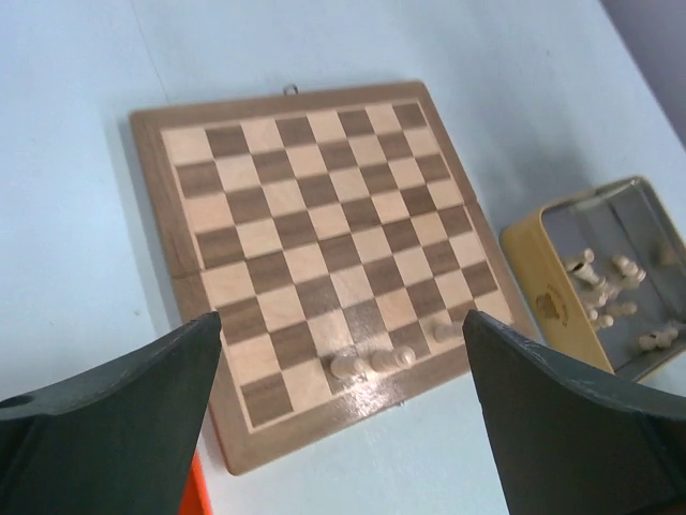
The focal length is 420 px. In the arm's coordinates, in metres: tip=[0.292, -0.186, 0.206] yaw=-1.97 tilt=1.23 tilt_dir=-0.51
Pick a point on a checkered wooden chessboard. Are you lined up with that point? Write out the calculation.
Checkered wooden chessboard: pixel (319, 219)
Where the gripper would land if lowered vertically: (271, 357)
Error right in the picture ≈ 0.034 m
Error up in the picture ≈ 0.114 m
Picture right, in the arm's axes = (cos(yaw), sin(yaw)) = (cos(-1.97), sin(-1.97)) = (-0.389, -0.921)
Picture up, in the arm's axes = (-sin(yaw), cos(yaw)) = (0.921, -0.389)
Move = error right × picture right + error up × picture up = 0.034 × (-0.389, -0.921) + 0.114 × (0.921, -0.389) = (0.092, -0.076) m
New position = tip + move = (0.292, -0.186) + (0.092, -0.076) = (0.384, -0.262) m
Length of the move = √(0.092² + (-0.076)²) = 0.119 m
Lined up (within 0.02 m)? 0.119 ≥ 0.02, so no
